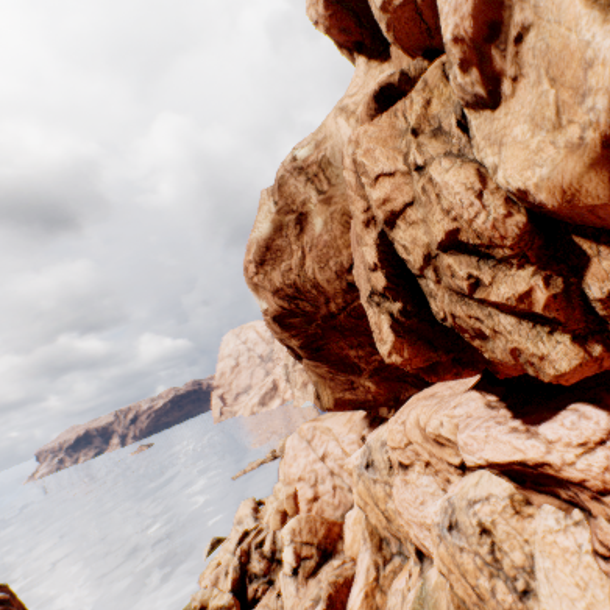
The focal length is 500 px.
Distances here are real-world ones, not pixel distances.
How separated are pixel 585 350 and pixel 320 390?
75.3 feet

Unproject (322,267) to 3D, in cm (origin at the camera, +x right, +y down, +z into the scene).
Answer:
(101, -187, 2452)

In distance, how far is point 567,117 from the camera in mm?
7383

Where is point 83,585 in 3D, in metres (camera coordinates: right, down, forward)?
(-24.74, 32.21, 62.91)

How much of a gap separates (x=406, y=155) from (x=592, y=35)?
516 centimetres

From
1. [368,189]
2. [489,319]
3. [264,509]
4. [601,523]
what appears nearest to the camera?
[489,319]

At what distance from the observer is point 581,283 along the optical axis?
9683mm

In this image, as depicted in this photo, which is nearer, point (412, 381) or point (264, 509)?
point (412, 381)

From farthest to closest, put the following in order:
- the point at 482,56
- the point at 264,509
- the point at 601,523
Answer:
1. the point at 264,509
2. the point at 601,523
3. the point at 482,56

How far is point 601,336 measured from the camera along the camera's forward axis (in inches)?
391

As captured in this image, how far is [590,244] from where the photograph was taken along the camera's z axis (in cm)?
929

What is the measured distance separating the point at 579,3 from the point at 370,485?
91.4ft

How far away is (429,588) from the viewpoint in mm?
22481

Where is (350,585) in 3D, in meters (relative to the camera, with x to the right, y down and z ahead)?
(2.99, 17.11, 30.84)

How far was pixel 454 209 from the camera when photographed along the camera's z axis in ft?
32.8

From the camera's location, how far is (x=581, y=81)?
7001 mm

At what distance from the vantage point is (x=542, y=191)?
8217 mm

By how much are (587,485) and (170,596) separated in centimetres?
4560

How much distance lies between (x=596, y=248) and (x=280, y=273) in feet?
60.4

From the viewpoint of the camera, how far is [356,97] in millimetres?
20608

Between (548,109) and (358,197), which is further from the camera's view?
(358,197)

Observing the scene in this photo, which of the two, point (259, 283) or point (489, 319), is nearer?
point (489, 319)

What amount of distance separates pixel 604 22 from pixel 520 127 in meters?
2.19
